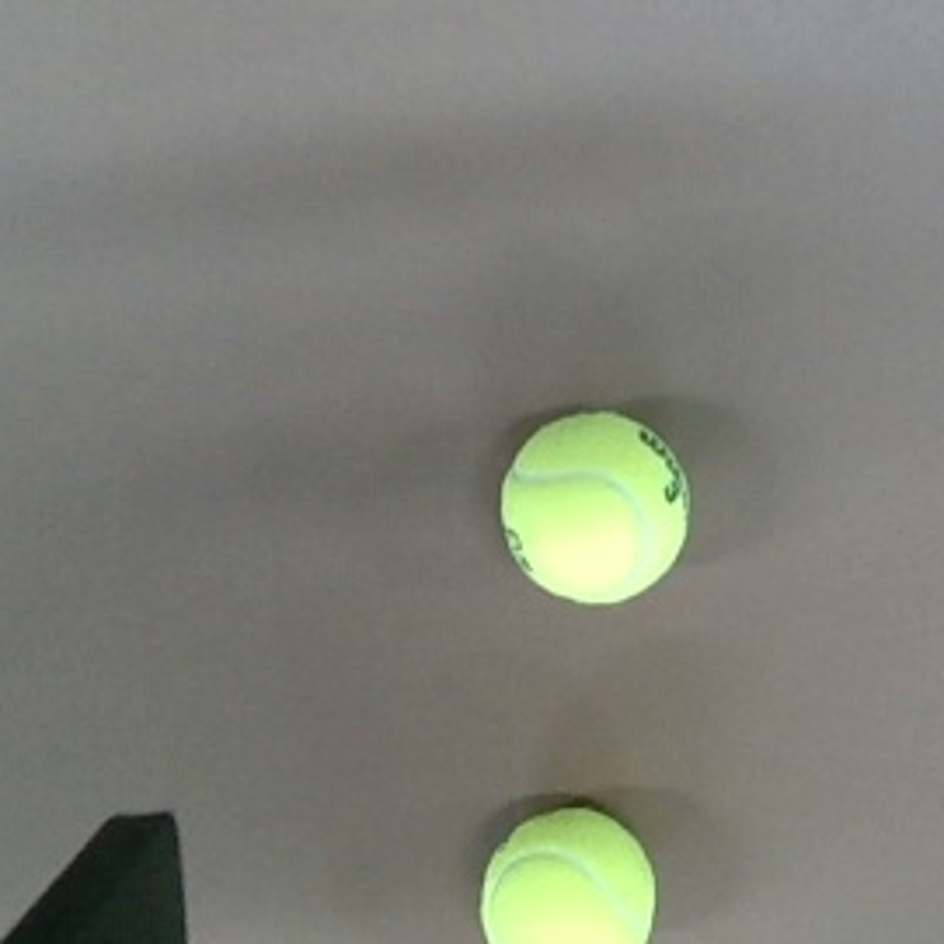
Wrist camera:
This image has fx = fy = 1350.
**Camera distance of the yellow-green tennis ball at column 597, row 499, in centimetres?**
About 46.1 cm.

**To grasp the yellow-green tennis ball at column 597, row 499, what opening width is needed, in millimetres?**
About 65 mm.

